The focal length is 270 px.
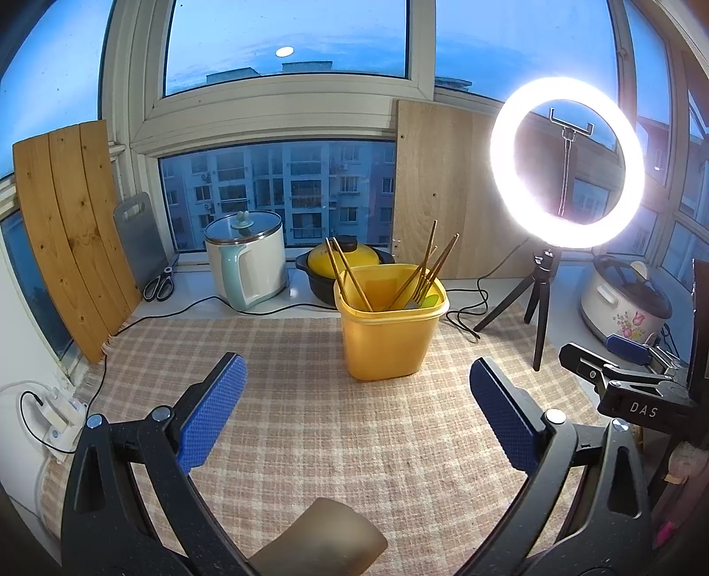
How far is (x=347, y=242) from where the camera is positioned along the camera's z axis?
1.747ft

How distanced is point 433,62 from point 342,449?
74.2 centimetres

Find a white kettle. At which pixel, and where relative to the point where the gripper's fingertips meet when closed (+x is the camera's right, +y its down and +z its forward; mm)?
[248, 266], offset (-201, -62, 358)

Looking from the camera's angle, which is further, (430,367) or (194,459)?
(430,367)

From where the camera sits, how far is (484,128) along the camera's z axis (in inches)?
19.92

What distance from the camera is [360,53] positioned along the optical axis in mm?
450

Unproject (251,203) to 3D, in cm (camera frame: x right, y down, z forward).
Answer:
(-26.7, -19.9, 64.6)

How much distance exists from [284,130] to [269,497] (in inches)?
25.51

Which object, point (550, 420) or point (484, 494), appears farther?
point (484, 494)

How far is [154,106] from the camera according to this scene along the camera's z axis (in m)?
0.42

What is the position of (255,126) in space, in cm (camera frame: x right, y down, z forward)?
(-21.3, -32.9, 49.2)

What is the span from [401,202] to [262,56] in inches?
18.53

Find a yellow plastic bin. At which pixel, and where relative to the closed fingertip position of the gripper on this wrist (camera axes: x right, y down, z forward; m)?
[390, 330], offset (0.043, 0.026, 0.199)

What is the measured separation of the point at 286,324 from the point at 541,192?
70.7cm

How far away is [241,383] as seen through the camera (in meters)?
0.10

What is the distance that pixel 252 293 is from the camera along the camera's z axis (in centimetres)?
51.7

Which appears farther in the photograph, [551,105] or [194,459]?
[551,105]

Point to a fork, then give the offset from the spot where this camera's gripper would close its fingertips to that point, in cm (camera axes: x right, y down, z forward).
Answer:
[421, 288], offset (9.6, -2.3, 26.1)

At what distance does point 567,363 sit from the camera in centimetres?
14.9

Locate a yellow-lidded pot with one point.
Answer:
(323, 263)

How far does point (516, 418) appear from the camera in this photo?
69 millimetres
